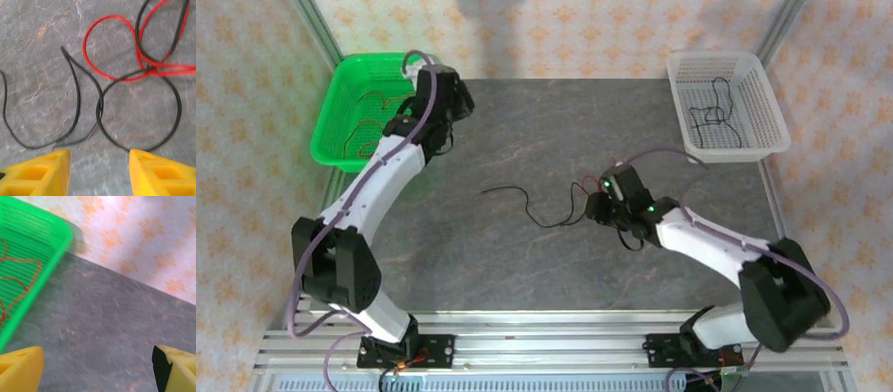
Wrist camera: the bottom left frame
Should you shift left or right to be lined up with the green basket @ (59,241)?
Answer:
Easy: left.
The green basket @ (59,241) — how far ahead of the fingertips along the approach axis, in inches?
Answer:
14.0 inches forward.
